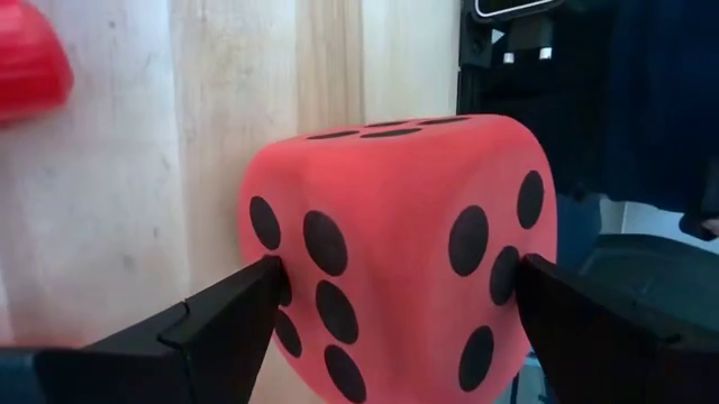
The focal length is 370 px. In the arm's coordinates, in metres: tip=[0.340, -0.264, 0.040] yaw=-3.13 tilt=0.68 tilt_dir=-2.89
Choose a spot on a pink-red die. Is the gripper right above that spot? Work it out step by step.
Pink-red die: at (392, 253)
Going straight down, the gripper lands at: (396, 268)
Gap right in the picture ≈ -0.023 m
Gap up in the picture ≈ 0.016 m
Picture right, in the arm's axes = (cos(yaw), sin(yaw)) = (cos(-3.13), sin(-3.13)) = (-1.000, -0.012)
Picture up, in the arm's axes = (-sin(yaw), cos(yaw)) = (0.012, -1.000)
Move = gap right × picture right + gap up × picture up = -0.023 × (-1.000, -0.012) + 0.016 × (0.012, -1.000) = (0.023, -0.016) m
New position = tip + move = (0.340, -0.264) + (0.023, -0.016) = (0.363, -0.280) m
Length of the move = √(0.023² + (-0.016)²) = 0.028 m
Lined up (within 0.02 m)? 0.028 ≥ 0.02, so no
